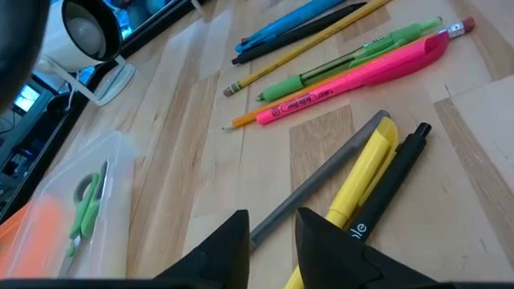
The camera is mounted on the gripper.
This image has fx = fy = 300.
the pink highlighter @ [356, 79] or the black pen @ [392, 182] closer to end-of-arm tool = The black pen
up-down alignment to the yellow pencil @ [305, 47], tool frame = Up 6.8 centimeters
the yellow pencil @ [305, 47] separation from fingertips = 21.2 centimeters
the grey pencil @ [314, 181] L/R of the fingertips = Right
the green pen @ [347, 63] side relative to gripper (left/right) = Right
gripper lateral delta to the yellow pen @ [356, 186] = Right 4.6 centimeters
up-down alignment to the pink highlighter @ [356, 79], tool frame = Up 4.4 centimeters
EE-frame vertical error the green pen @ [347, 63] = Up 5.4 centimeters
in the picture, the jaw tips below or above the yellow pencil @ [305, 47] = Below
